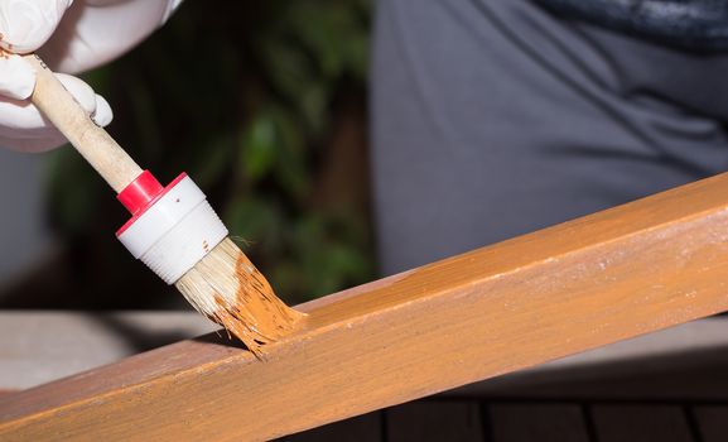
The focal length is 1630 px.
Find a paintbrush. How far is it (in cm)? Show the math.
Location: (173, 229)
Opposite edges: (24, 57), (276, 337)
Span in the image = sqrt((276 - 24)^2 + (337 - 57)^2) = 377 px
True span ≈ 17.3 cm
Depth = focal length * true span / span in the image = 1630 * 17.3 / 377 = 74.8 cm
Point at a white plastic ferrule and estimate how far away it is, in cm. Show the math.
Location: (174, 230)
Opposite edges: (140, 259), (206, 201)
Span in the image = sqrt((206 - 140)^2 + (259 - 201)^2) = 88 px
True span ≈ 4.0 cm
Depth = focal length * true span / span in the image = 1630 * 4.0 / 88 = 74.1 cm
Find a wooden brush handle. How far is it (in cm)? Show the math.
Location: (81, 128)
Opposite edges: (24, 57), (128, 183)
Span in the image = sqrt((128 - 24)^2 + (183 - 57)^2) = 163 px
True span ≈ 7.6 cm
Depth = focal length * true span / span in the image = 1630 * 7.6 / 163 = 76.0 cm
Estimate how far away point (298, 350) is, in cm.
74.3
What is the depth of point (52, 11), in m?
0.789
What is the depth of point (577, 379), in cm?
98.4
